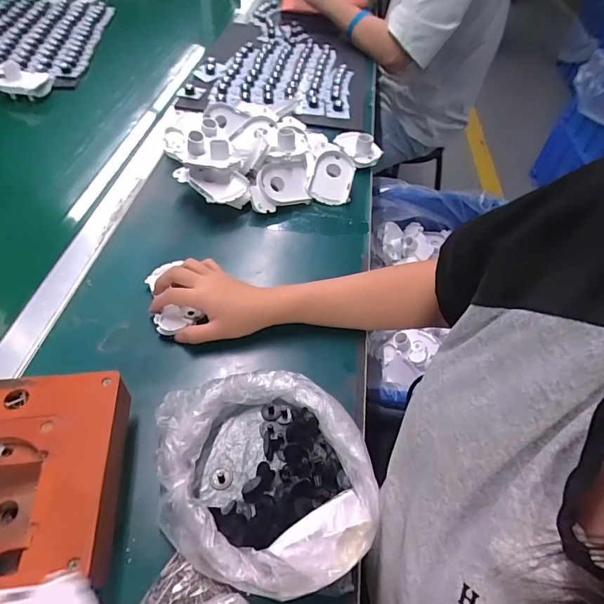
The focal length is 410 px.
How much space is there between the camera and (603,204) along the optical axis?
0.232 metres

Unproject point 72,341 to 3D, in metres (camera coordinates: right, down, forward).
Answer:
(-0.243, 0.042, 0.435)

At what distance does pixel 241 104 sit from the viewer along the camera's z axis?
2.339 ft

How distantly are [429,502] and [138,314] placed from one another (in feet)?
1.154

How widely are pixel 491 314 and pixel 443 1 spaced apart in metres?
0.813

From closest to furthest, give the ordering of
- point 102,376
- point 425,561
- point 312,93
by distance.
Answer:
point 425,561 < point 102,376 < point 312,93

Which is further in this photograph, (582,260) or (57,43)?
(57,43)

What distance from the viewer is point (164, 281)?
18.08 inches

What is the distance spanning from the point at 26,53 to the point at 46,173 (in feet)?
0.758

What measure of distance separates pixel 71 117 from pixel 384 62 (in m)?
0.670

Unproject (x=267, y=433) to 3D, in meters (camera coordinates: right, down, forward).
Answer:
(-0.032, 0.124, 0.389)

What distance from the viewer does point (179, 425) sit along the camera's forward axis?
365 millimetres

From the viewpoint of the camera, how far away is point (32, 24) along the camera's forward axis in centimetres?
88.7

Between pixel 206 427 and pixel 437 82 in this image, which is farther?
pixel 437 82

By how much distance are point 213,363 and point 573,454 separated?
1.083 feet

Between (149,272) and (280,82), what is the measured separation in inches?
20.51

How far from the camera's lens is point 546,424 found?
236 millimetres

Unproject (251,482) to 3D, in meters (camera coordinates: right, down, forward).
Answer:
(-0.045, 0.160, 0.365)

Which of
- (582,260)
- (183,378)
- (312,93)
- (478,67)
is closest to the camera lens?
(582,260)

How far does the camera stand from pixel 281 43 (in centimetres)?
90.9

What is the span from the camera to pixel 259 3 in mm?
1055

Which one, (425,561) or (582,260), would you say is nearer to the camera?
(582,260)

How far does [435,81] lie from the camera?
41.54 inches
